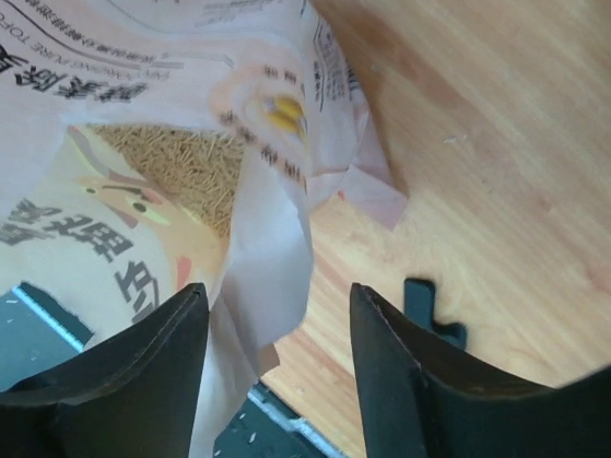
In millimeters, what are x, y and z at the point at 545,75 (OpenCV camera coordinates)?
(133, -85, 269)

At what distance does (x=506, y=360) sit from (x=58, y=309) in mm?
396

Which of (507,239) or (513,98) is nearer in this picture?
(513,98)

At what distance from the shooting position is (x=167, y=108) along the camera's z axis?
5.01 inches

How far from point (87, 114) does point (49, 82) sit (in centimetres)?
1.8

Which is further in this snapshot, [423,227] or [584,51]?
[423,227]

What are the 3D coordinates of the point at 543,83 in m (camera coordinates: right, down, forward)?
(0.133, -0.081, 0.271)

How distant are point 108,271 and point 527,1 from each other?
0.827ft

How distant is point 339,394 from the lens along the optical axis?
0.391 metres

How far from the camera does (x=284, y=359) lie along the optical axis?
393mm

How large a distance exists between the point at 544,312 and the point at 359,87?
192 mm

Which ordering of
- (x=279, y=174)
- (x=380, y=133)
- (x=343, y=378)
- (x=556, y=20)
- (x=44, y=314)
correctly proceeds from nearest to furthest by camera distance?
(x=279, y=174) < (x=556, y=20) < (x=380, y=133) < (x=343, y=378) < (x=44, y=314)

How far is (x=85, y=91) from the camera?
12.6 cm

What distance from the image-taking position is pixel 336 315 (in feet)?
1.191

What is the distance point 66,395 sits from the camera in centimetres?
6.2

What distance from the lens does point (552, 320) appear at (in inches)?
12.59

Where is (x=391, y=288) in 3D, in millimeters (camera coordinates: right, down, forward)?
(62, 43, 342)

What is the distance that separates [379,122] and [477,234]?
96 millimetres

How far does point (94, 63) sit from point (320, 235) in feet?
0.735

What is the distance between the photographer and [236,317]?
15.4 cm

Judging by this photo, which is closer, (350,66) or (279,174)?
(279,174)

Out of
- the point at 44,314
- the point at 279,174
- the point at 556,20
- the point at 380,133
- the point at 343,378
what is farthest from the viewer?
the point at 44,314

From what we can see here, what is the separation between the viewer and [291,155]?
14.8 centimetres
